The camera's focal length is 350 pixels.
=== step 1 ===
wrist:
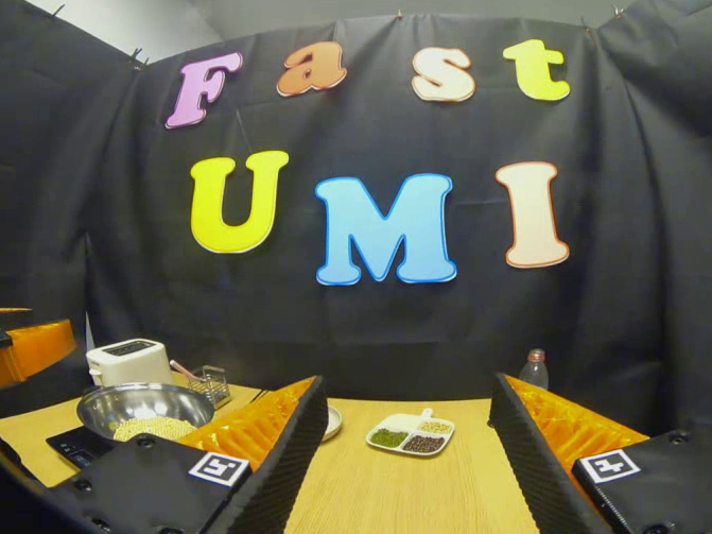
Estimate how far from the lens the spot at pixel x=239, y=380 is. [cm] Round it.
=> about 95 centimetres
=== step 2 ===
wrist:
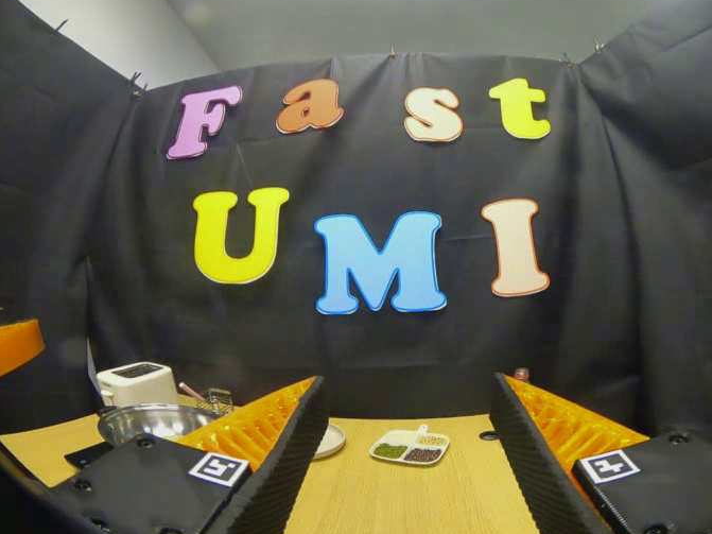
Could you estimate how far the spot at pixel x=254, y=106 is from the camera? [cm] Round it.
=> about 108 centimetres
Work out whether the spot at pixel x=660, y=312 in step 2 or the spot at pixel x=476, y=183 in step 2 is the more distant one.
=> the spot at pixel x=476, y=183 in step 2
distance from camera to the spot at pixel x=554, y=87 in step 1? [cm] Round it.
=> about 76 centimetres
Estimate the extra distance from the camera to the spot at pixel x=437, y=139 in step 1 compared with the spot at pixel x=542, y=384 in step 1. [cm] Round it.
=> about 31 centimetres
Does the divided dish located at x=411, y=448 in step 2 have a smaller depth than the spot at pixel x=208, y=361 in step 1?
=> yes
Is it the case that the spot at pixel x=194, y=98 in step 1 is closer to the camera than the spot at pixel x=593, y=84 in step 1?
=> no
